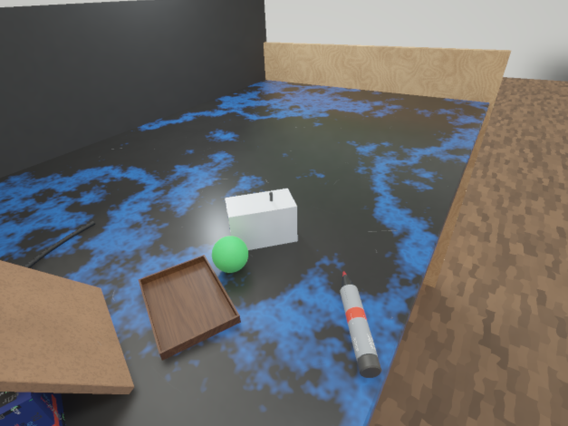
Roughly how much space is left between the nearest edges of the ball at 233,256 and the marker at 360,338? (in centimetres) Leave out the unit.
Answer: 10.2
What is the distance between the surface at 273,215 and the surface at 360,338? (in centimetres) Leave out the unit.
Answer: 16.1
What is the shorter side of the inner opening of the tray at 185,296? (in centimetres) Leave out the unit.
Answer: 7.0
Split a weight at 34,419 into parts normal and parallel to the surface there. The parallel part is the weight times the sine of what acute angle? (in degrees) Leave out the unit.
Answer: 90
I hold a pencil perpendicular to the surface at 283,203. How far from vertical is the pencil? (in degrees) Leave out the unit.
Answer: 1
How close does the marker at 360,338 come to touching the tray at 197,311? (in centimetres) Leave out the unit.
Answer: 9.7
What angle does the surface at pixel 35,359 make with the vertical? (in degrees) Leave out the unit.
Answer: 38
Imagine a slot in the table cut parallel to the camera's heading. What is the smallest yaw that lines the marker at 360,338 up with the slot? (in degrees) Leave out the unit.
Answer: 1
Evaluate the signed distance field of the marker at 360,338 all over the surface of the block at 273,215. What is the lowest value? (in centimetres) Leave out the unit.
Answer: 7.8
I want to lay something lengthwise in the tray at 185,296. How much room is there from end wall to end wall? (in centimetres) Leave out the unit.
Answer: 9.6
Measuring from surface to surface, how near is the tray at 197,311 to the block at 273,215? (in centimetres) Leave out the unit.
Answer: 3.3
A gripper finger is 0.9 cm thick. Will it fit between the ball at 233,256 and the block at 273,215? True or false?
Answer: False
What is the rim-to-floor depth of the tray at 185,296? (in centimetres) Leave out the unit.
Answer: 0.8
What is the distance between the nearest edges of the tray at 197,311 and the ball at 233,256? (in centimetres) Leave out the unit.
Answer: 0.4
